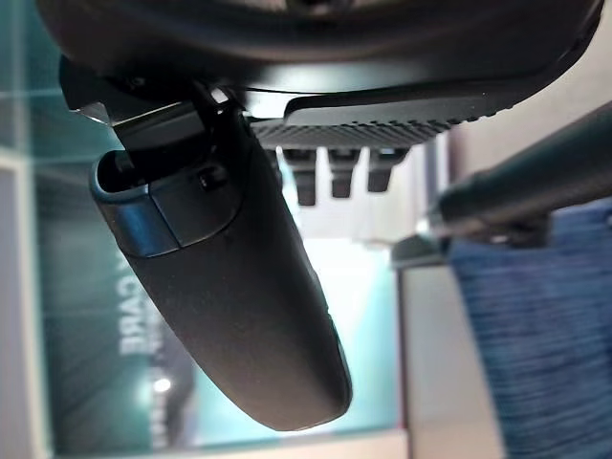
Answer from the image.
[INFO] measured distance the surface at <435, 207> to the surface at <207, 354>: 0.155 m
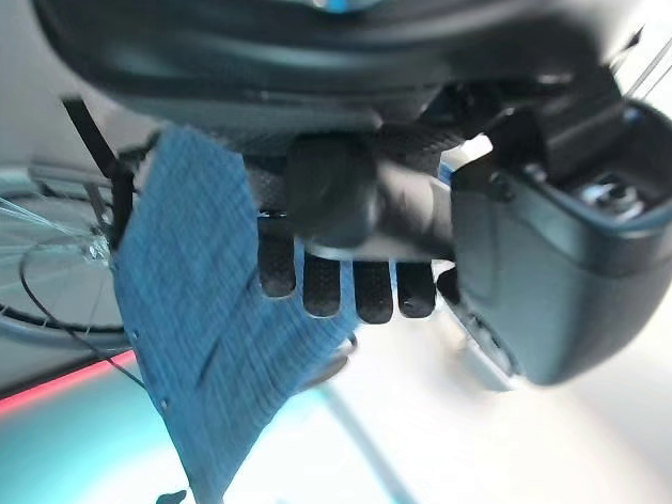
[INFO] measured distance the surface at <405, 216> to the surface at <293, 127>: 0.035 m
